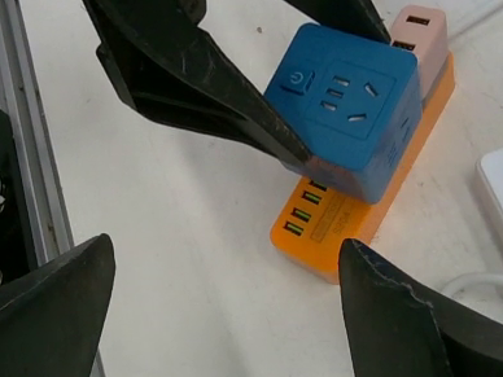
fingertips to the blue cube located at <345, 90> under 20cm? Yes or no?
Yes.

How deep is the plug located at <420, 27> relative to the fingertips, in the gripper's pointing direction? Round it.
16cm.

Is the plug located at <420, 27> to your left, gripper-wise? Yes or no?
No.

